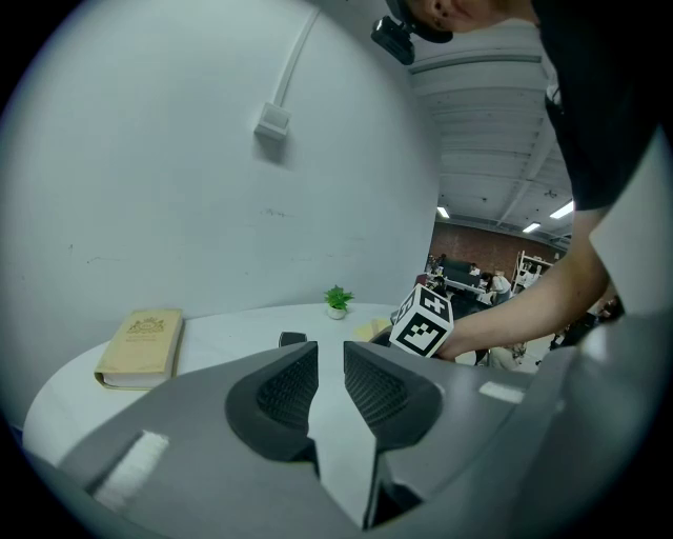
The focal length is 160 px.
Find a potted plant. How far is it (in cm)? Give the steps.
Position in the image: (338, 300)
Opposite edges: (329, 315), (342, 289)
Size in pixels = sqrt((342 - 329)**2 + (315 - 289)**2) = 29 px
Real size ~ 9.9 cm
Distance = focal length * real size / size in pixels = 160 * 9.9 / 29 = 54.6 cm
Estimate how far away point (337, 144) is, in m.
0.54
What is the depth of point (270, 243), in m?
0.48
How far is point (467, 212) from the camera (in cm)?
394.6
